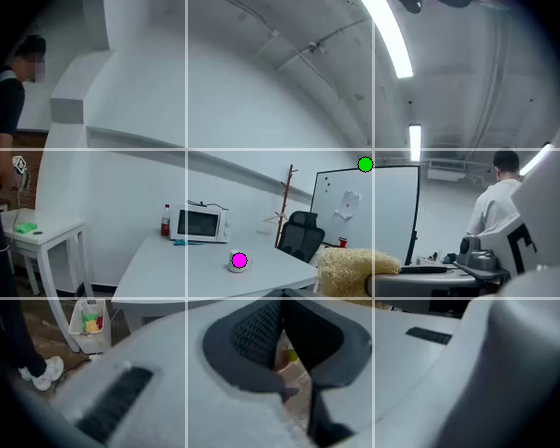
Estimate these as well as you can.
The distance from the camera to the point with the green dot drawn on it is 3.40 meters.
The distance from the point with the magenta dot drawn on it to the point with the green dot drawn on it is 4.26 meters.
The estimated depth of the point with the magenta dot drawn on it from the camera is 0.60 meters.
